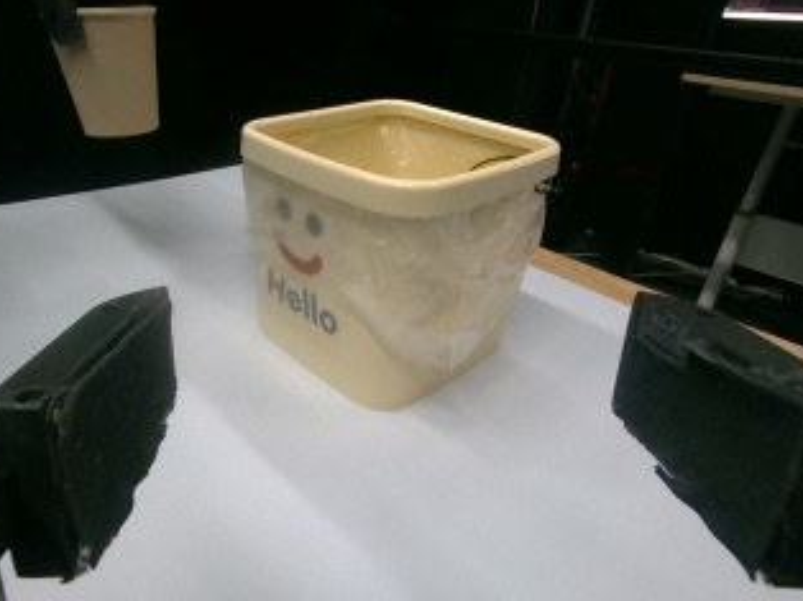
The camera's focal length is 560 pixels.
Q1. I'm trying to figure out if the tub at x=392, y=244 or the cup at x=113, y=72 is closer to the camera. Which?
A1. the tub

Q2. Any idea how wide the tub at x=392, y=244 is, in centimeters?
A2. 18 centimeters

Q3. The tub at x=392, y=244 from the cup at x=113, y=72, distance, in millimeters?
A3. 234 millimeters

